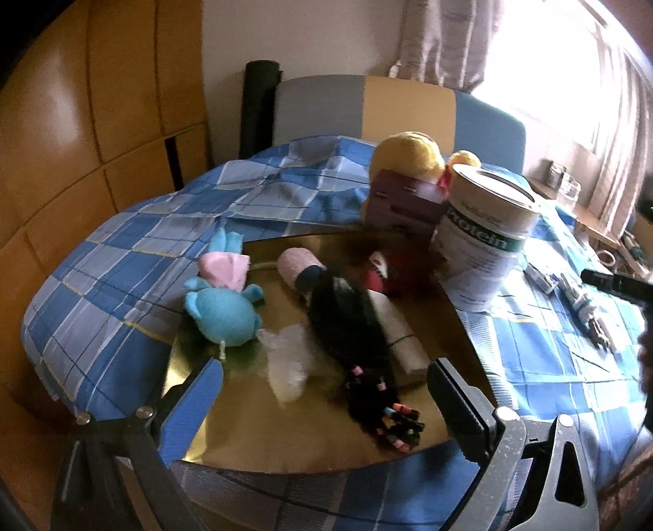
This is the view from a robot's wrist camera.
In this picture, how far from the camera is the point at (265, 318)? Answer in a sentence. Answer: The distance between the lens and the point at (265, 318) is 0.290 metres.
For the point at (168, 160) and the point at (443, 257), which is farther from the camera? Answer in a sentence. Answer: Between the point at (168, 160) and the point at (443, 257), the more distant from the lens is the point at (168, 160).
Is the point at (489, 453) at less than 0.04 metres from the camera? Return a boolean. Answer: false
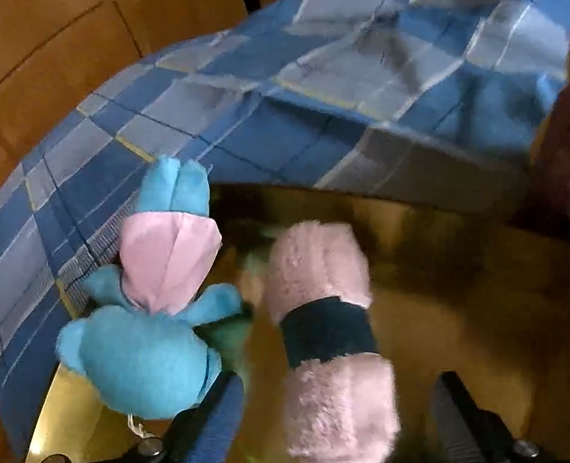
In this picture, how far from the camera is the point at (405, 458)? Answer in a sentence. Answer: The distance between the lens and the point at (405, 458) is 0.135 metres.
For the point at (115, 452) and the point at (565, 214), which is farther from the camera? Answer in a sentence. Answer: Between the point at (115, 452) and the point at (565, 214), the more distant from the lens is the point at (115, 452).
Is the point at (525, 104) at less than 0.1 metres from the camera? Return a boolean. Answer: false
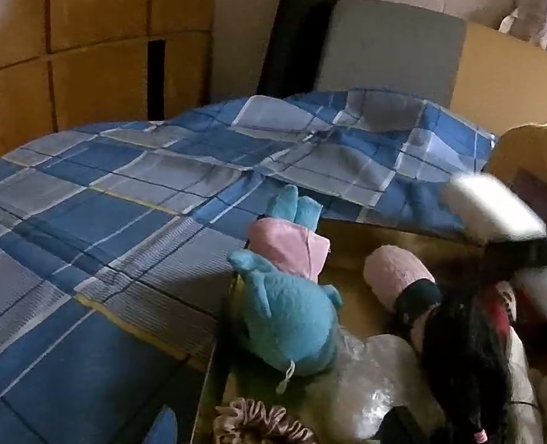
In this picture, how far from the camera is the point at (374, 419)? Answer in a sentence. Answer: The distance between the lens and the point at (374, 419) is 0.180 metres.
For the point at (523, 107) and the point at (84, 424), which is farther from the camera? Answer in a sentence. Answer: Between the point at (523, 107) and the point at (84, 424), the more distant from the lens is the point at (523, 107).
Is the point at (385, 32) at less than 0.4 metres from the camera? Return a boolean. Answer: false
